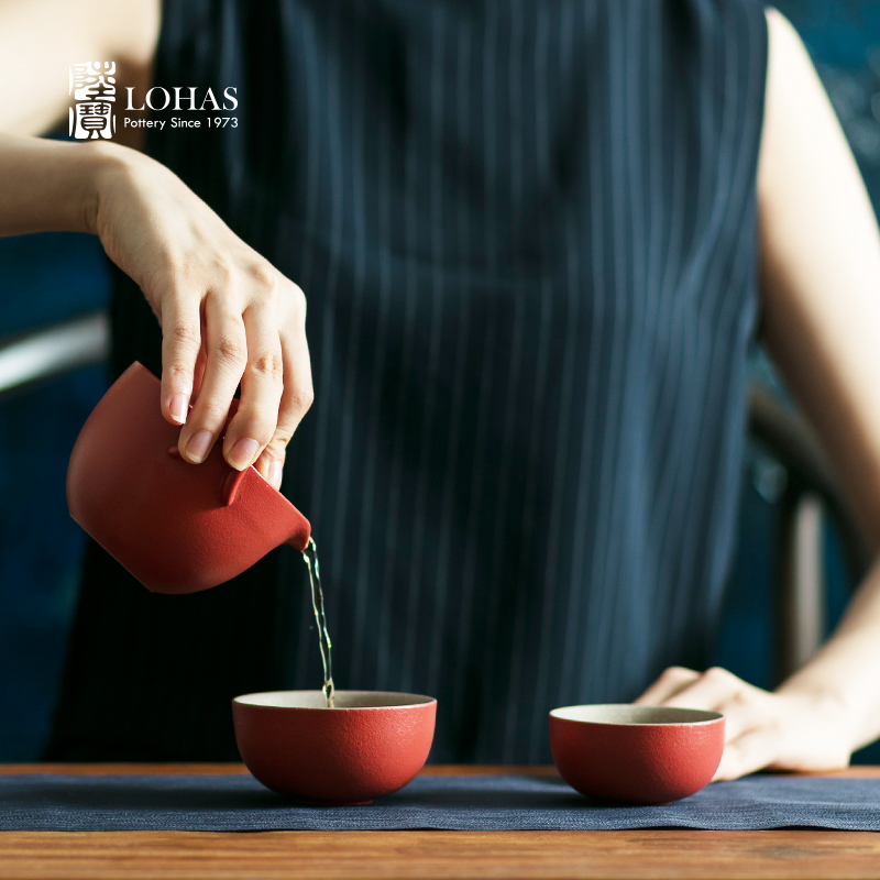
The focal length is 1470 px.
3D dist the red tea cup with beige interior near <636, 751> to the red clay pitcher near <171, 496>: 0.226 m
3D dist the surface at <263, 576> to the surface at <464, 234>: 0.242 m
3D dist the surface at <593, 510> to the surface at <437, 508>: 0.095 m
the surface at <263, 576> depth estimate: 0.861 m
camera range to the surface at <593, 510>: 0.893 m
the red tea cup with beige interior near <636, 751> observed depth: 0.631 m
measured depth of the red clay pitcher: 0.599 m
